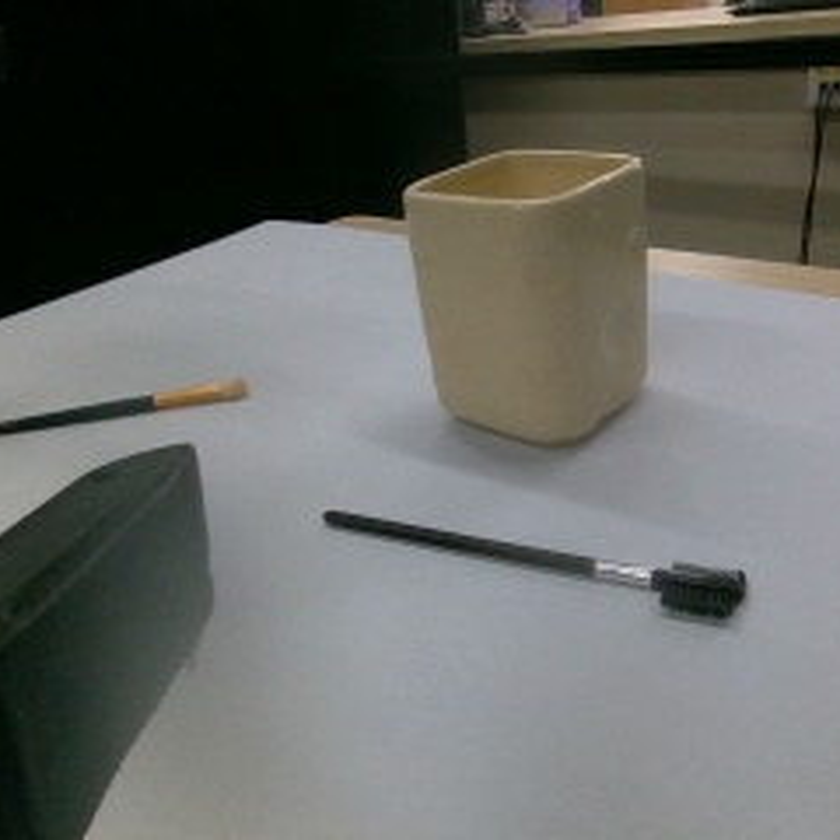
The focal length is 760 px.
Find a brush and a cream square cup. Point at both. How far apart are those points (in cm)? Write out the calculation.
Brush: pixel (701, 589), depth ≈ 24.5 cm
Cream square cup: pixel (526, 218), depth ≈ 27.8 cm
Difference in the image plane ≈ 14.0 cm
Depth difference = 27.8 - 24.5 = 3.3 cm
Straight-line distance = √(difference in the image plane² + depth difference²) = √(14.0² + 3.3²) = 14.4 cm
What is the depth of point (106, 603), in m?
0.067
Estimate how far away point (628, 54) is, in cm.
117.2
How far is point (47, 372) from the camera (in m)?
0.477
